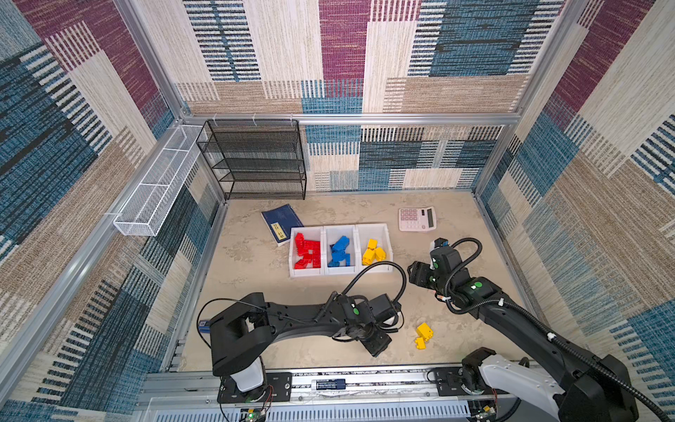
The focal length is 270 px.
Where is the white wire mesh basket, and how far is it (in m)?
(142, 214), 0.710 m
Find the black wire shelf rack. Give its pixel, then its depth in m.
(251, 159), 1.114 m
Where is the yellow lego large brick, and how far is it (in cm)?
(426, 333), 81.5 cm
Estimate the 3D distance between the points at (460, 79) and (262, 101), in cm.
66.7
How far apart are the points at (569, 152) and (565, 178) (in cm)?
7.3
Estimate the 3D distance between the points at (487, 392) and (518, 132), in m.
0.87
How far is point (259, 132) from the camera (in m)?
1.02
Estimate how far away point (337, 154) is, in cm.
111.7
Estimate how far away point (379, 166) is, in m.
1.16
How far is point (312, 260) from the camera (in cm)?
98.5
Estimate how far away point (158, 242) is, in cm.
83.6
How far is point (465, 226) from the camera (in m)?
1.11
